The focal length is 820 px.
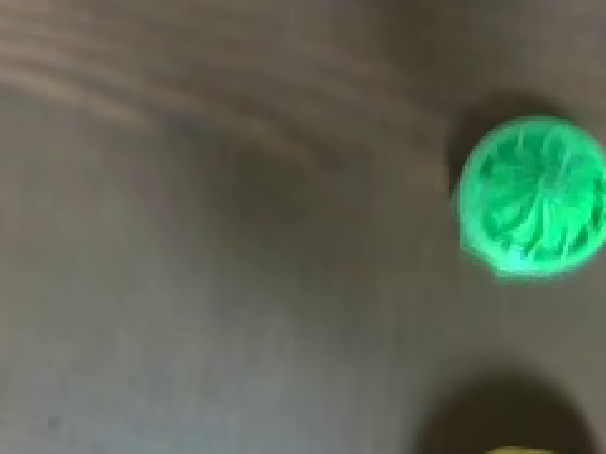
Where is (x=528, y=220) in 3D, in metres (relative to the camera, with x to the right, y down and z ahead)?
(0.073, -0.001, 0.278)

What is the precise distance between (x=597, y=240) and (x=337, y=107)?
0.336 feet

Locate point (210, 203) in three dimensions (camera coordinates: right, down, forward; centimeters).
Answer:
(-3.5, -0.9, 30.4)

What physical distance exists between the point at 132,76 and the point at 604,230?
0.177 m

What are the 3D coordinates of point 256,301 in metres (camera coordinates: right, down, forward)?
(-0.018, 0.027, 0.298)

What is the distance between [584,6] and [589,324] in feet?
0.389

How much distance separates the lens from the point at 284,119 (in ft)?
1.022

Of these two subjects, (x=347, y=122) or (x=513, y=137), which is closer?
(x=513, y=137)

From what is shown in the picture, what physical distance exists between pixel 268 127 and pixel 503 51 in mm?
91

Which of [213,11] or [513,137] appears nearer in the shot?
[513,137]

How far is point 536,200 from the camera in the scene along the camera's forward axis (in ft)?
0.914

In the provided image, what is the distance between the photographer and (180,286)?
0.977 feet

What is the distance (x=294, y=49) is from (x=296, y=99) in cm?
2.0

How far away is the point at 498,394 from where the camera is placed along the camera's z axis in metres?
0.294

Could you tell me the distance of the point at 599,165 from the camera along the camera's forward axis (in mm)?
285

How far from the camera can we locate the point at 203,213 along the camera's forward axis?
303mm

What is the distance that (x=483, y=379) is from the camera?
29.5 cm

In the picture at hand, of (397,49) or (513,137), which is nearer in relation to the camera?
(513,137)

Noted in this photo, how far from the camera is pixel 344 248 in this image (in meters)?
0.303

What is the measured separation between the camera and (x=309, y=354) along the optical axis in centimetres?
29.5

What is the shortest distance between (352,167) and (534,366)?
0.316 feet
